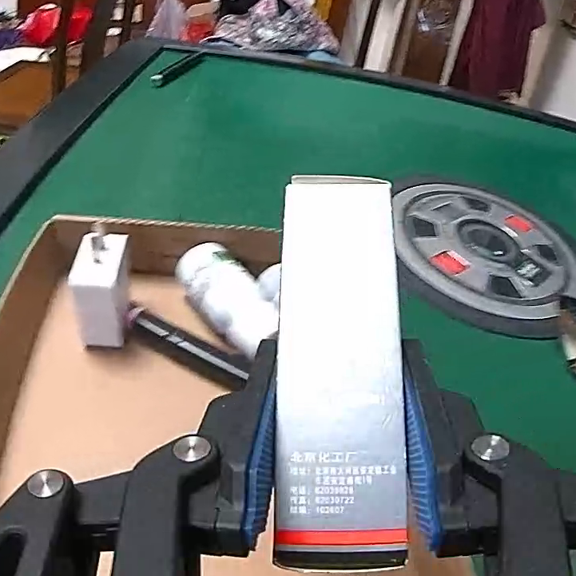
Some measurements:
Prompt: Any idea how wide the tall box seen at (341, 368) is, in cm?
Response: 2.7 cm or so.

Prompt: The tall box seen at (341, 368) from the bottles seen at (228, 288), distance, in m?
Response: That's roughly 0.176 m.

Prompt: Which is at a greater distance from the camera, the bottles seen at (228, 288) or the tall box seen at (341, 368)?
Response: The bottles lies farther out.

